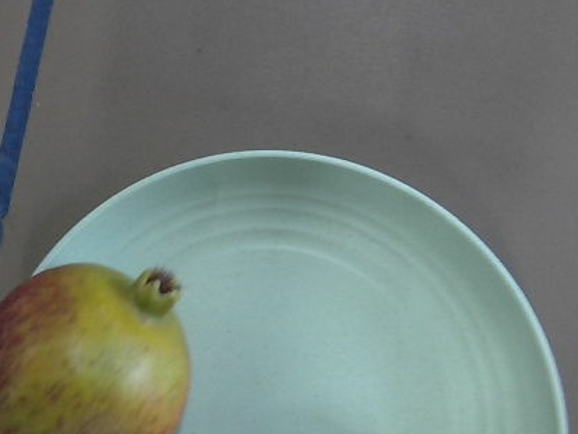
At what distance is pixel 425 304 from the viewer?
278mm

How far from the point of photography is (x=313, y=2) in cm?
28.9

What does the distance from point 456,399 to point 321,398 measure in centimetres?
5.5

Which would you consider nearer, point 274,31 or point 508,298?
point 508,298

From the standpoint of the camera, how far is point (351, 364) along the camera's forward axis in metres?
0.282

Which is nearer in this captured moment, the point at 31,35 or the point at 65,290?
the point at 65,290

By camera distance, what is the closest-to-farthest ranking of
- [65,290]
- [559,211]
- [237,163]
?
[65,290] < [237,163] < [559,211]

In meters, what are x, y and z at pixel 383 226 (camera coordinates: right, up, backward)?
(0.039, -0.004, -0.275)

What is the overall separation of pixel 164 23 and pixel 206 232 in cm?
9.8

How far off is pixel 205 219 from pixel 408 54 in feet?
0.380

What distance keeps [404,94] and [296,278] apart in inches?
3.69

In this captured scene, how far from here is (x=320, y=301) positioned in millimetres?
282

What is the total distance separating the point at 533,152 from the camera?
288mm

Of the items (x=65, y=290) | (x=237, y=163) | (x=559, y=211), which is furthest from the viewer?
(x=559, y=211)

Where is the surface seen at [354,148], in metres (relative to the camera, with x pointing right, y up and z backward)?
(0.029, 0.030, -0.289)

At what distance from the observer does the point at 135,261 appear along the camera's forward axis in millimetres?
274

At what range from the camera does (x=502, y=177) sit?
288 mm

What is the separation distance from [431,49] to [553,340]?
135mm

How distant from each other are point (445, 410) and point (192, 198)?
136 millimetres

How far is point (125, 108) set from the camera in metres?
0.289

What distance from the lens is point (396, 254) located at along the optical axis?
0.277 metres

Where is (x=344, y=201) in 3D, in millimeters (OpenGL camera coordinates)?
(23, 7, -273)

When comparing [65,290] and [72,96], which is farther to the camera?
[72,96]
